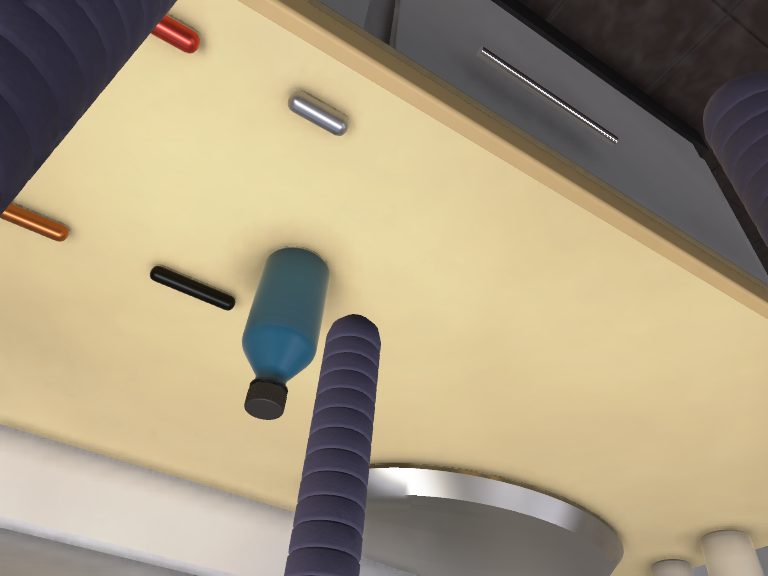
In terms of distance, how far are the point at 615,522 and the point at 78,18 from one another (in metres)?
1.07

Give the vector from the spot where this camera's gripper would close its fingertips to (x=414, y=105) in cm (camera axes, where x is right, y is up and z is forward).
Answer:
(1.4, 10.6, 30.4)

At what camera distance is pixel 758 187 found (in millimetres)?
98

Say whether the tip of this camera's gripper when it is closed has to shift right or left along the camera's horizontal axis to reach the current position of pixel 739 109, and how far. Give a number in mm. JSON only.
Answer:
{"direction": "right", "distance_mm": 57}

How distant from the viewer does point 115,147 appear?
0.49 meters

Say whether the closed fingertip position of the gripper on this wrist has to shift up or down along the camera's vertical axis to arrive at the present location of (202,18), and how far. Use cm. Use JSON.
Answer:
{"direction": "up", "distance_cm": 15.5}

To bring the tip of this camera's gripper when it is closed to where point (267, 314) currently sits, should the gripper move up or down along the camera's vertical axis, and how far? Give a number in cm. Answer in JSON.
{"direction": "down", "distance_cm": 5.5}

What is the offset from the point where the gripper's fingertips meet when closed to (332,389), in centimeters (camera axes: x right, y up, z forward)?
(-2.4, -6.0, 2.0)

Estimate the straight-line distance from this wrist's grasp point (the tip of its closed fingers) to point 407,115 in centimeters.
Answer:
32.6

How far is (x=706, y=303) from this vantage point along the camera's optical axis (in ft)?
1.88

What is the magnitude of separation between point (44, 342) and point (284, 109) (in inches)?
18.14

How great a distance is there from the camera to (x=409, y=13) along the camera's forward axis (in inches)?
33.46

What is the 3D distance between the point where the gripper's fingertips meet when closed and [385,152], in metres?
0.34

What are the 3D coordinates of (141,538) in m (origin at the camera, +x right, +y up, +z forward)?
(-0.362, -0.374, 0.866)

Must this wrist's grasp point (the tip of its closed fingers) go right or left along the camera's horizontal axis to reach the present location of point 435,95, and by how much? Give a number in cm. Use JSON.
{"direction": "right", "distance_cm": 2.9}

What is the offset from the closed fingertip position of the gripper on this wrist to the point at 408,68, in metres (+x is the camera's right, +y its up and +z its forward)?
(0.009, 0.135, 0.305)

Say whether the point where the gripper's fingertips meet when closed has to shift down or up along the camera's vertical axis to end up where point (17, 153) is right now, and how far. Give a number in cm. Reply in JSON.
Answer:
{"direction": "down", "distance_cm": 2.1}

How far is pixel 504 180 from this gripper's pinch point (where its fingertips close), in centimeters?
36.4

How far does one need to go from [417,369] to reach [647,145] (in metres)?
0.73

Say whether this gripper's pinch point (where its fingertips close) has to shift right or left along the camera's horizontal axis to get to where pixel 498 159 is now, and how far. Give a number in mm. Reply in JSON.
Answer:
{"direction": "right", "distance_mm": 83}
